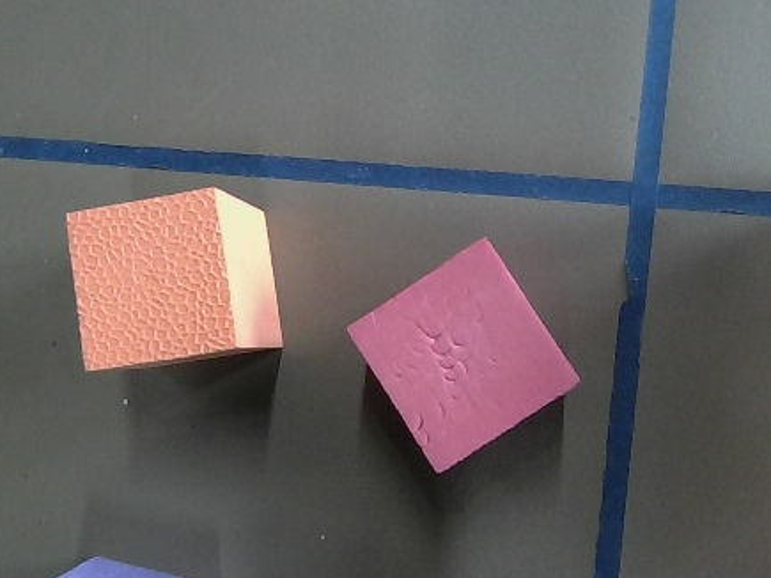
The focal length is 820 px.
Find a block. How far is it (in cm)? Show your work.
Position in the image: (461, 351)
Edge pixels: (416, 282), (510, 428)
Apparent size = √((510 - 416)² + (428 - 282)²) = 174 px
Physical size ≈ 6.1 cm
Depth = focal length × physical size / apparent size = 820 × 6.1 / 174 = 28.7 cm
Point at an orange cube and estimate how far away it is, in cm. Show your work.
Position in the image: (174, 275)
Edge pixels: (77, 291), (270, 264)
Apparent size = √((270 - 77)² + (291 - 264)²) = 195 px
Physical size ≈ 7.8 cm
Depth = focal length × physical size / apparent size = 820 × 7.8 / 195 = 32.8 cm
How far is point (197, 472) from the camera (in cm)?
35.9
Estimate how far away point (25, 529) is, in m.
0.37
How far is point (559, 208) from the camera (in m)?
0.34
